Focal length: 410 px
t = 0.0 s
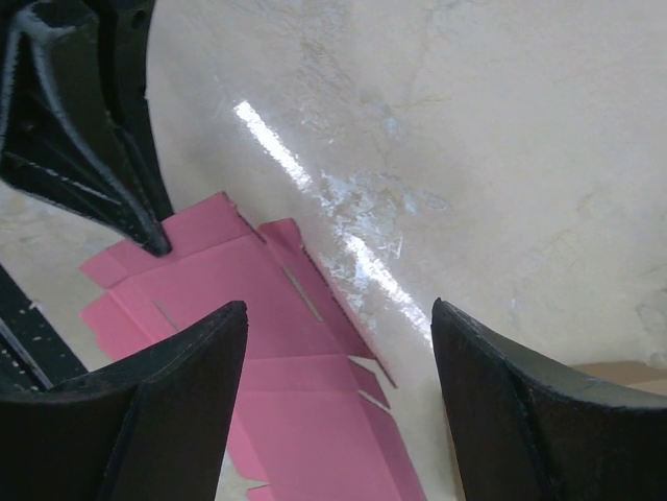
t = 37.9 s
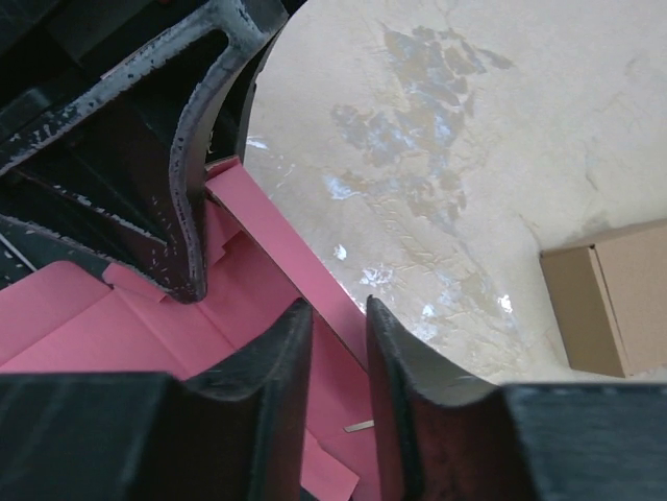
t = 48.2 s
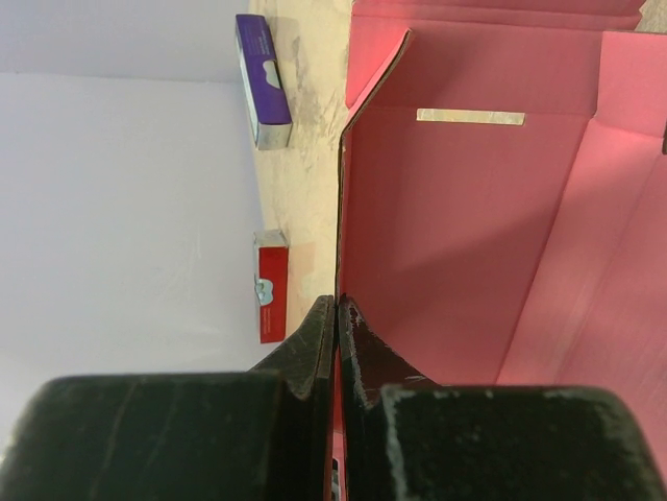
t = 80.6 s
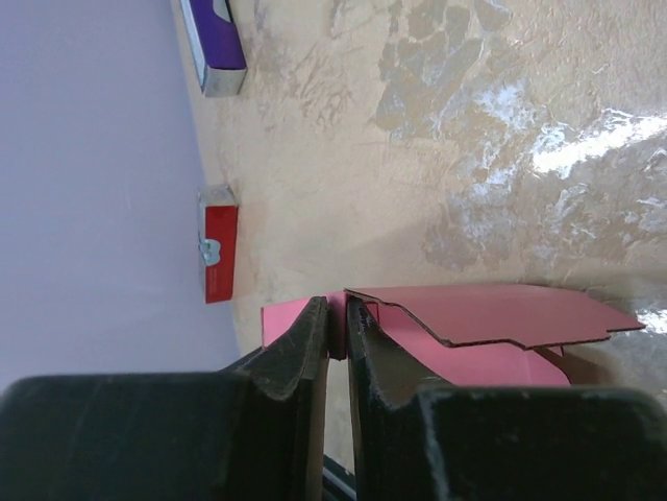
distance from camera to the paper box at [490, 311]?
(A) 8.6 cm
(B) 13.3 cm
B
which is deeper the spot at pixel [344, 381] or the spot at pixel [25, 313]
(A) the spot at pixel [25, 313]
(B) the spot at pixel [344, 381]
A
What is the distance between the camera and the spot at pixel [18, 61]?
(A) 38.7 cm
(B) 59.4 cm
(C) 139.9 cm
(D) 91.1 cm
B
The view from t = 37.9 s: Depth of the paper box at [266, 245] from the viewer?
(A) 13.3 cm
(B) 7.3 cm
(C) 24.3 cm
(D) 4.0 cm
A
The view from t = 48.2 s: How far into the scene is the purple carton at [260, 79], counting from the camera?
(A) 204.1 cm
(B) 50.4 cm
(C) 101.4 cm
B
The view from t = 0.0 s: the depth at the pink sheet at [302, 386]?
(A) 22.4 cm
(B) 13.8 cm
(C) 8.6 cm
A
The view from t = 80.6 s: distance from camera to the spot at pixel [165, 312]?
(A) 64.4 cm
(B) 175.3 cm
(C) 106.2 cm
A
